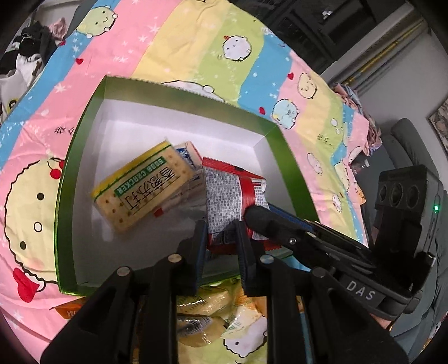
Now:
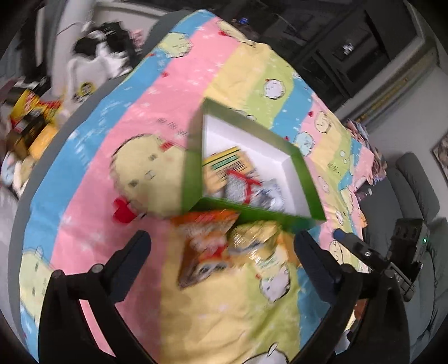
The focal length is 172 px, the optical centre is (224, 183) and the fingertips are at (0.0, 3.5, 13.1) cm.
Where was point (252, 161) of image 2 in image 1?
[200, 157]
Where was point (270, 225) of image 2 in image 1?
[216, 291]
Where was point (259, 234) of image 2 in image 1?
[199, 308]
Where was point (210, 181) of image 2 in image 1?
[112, 219]
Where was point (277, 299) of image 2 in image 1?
[251, 353]
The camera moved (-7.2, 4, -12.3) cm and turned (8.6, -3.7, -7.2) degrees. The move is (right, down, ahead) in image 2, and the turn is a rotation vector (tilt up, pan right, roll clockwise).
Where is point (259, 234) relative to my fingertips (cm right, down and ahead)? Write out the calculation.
Same point in image 1: (199, 308)
Lens distortion: too large to triangulate
Depth ≈ 21.2 cm
Right of the camera ≈ 4.5 cm
Down from the camera ≈ 6.6 cm
From the fingertips = (right, down, depth) - fingertips = (4.5, 6.6, 21.2) - (0.0, 3.5, 13.1) = (4.5, 3.1, 8.1) cm
If I closed now, would that point be between the fingertips? no
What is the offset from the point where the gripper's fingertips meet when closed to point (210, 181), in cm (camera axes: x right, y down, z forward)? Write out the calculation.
Same point in image 1: (112, 219)
Lens distortion: too large to triangulate
Depth ≈ 25.2 cm
Right of the camera = (x - centre x) × depth / focal length = (210 - 224) × 25.2 / 172 = -2.1 cm
Down from the camera = (y - centre y) × depth / focal length = (181 - 183) × 25.2 / 172 = -0.3 cm
From the fingertips = (right, down, depth) - fingertips = (-2.1, -0.3, 25.2) - (0.0, 3.5, 13.1) = (-2.1, -3.8, 12.1) cm
If I closed now, would that point be between the fingertips? no
